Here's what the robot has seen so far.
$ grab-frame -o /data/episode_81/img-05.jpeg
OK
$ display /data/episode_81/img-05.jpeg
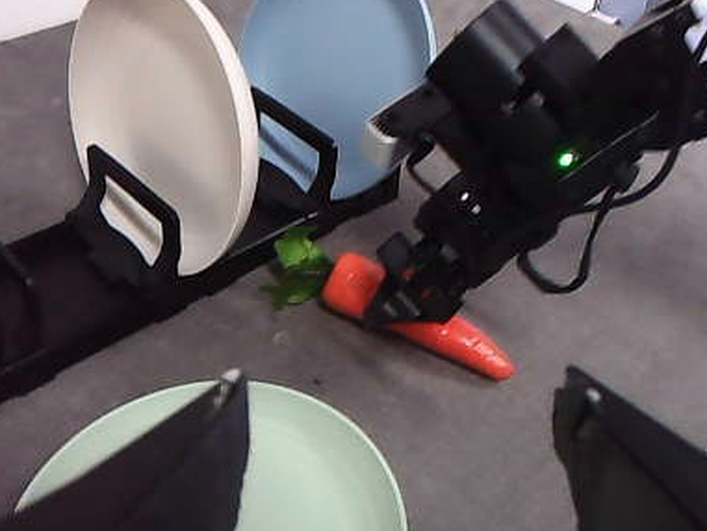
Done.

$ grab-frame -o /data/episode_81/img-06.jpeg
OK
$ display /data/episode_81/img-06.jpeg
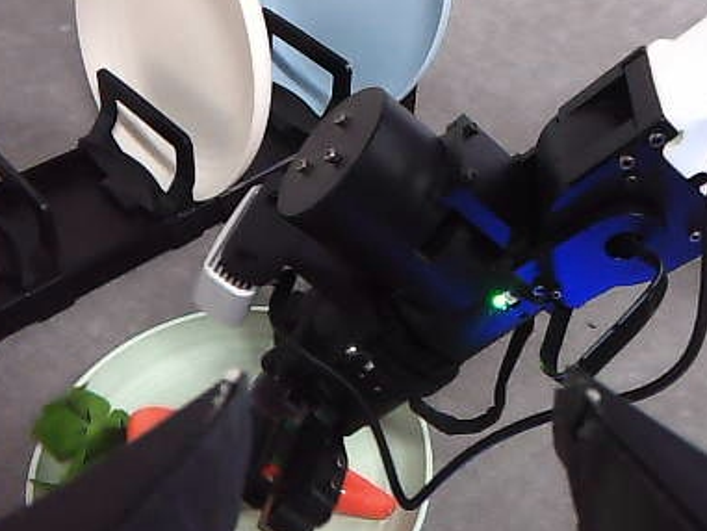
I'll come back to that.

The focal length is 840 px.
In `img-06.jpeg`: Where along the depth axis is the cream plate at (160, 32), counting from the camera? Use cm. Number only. 58.5
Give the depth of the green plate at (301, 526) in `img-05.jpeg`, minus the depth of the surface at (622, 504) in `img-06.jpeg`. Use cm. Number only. 36.9
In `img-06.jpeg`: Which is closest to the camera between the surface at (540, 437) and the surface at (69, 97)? surface at (540, 437)
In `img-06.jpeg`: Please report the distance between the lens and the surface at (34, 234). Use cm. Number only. 56.0
